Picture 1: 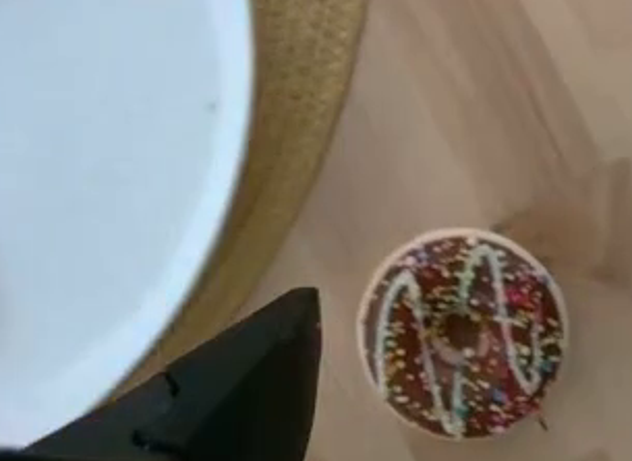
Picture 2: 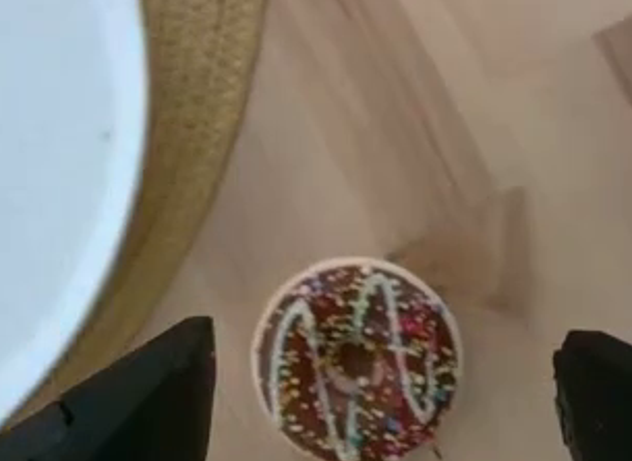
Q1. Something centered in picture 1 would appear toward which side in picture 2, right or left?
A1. left

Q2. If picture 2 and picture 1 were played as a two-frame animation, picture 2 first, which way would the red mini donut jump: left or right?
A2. right

